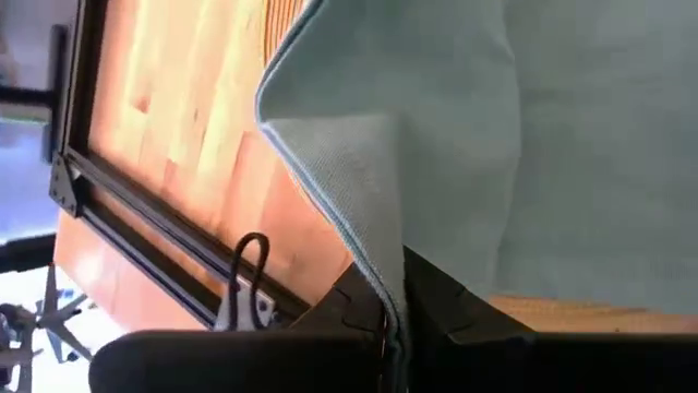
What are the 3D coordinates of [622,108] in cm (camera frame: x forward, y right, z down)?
(18.7, 14.5, -4.9)

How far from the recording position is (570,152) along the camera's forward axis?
0.20 meters

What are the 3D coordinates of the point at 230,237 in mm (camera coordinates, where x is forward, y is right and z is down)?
(335, -115, 36)

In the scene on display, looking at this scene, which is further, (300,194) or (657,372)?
(300,194)

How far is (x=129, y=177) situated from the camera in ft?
1.31

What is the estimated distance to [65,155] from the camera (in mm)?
416

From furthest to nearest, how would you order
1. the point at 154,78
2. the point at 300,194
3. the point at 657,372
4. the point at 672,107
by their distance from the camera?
the point at 154,78 → the point at 300,194 → the point at 672,107 → the point at 657,372

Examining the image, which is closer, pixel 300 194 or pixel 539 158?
pixel 539 158

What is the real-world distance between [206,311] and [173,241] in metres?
0.08

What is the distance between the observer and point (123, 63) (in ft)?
1.28

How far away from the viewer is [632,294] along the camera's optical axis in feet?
0.63

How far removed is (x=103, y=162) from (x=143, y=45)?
0.15 meters

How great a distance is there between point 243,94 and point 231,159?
6.1cm

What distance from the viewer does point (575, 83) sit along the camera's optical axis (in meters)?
0.20

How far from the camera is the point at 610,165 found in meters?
0.19

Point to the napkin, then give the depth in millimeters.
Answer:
(384, 286), 75 millimeters

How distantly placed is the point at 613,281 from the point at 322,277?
0.20 m

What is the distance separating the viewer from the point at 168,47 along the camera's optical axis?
356 mm
